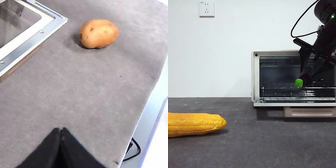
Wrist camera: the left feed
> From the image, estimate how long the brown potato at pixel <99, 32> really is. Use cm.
8.9 cm
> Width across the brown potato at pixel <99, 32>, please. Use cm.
6.3 cm
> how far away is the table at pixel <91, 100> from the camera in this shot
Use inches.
20.3 in
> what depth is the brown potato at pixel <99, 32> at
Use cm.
58.3 cm
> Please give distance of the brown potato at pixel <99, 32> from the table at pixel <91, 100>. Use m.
0.156 m
